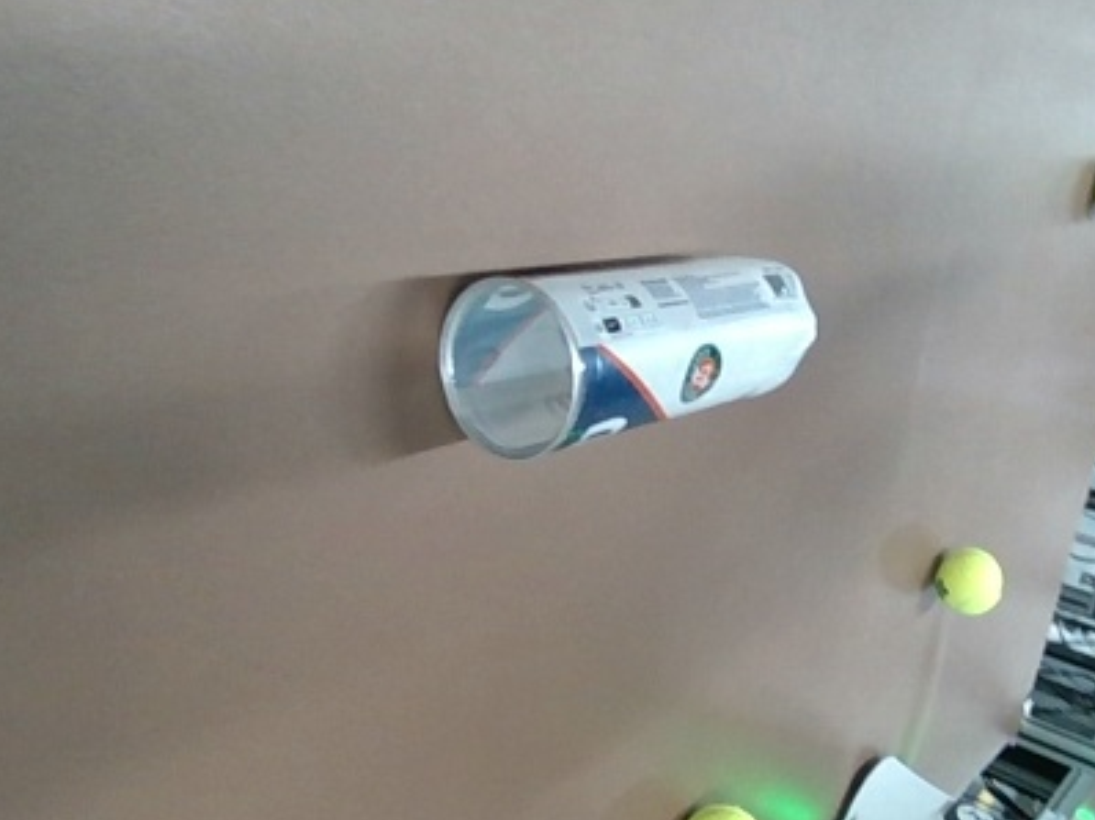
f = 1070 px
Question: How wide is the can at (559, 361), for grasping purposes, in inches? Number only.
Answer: 2.6

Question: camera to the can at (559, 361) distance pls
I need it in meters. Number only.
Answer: 0.421

